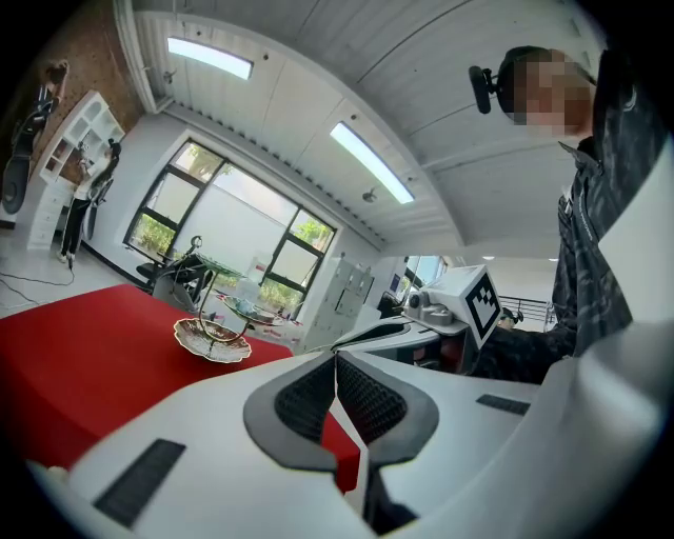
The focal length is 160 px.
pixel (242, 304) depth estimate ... 445 millimetres
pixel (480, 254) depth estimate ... 1997 millimetres
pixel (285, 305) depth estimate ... 3098 millimetres
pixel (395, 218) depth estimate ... 2792 millimetres
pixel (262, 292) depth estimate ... 2867 millimetres
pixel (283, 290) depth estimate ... 3069 millimetres
